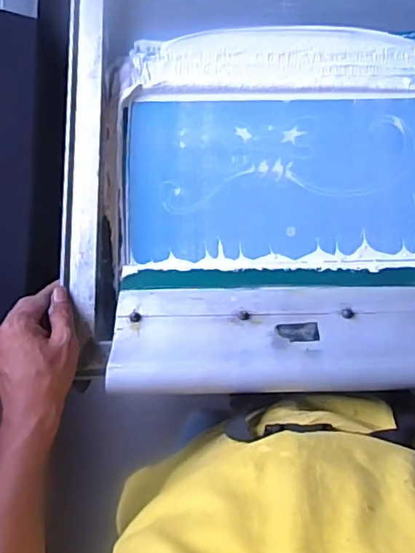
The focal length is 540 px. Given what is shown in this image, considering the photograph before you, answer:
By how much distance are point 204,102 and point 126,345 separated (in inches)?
10.44

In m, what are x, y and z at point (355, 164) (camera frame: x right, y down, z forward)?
(0.162, -0.124, 0.562)

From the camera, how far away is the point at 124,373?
0.522 m

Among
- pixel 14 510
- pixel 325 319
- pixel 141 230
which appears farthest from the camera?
pixel 141 230

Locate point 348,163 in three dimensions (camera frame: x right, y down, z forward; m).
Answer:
(0.154, -0.124, 0.564)

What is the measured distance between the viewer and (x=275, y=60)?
568mm

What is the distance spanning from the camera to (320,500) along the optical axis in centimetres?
34.8

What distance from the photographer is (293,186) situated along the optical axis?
22.42 inches

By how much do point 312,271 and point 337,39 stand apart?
259 mm

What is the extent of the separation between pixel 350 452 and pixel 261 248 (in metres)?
0.234

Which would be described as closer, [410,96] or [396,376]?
[396,376]

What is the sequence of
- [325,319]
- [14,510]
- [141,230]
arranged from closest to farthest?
[14,510] → [325,319] → [141,230]

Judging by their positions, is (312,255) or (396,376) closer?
(396,376)

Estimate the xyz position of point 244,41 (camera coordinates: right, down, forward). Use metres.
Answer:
(0.041, -0.262, 0.572)

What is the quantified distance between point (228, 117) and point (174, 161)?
0.076 m

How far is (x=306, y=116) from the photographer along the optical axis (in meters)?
0.570

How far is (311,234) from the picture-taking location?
0.566 m

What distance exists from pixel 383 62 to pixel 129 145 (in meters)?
0.292

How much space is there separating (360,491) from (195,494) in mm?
114

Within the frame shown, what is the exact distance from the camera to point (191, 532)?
1.182 feet

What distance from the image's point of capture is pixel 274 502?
35.8 cm

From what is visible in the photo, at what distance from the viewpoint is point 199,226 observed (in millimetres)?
577

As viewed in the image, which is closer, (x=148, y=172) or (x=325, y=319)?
(x=325, y=319)
